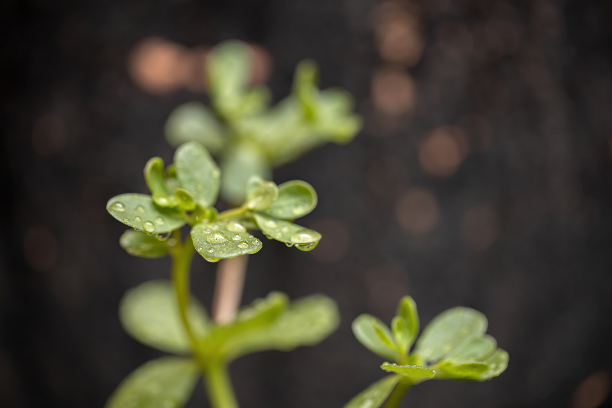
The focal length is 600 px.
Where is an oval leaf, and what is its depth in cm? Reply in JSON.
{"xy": [160, 317], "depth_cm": 13.8}
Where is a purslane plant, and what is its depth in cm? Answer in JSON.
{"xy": [259, 121], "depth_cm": 16.7}
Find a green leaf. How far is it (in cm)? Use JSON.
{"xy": [289, 328], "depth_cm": 12.5}
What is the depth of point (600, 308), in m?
0.216
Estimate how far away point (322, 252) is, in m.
0.212
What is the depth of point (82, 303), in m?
0.209
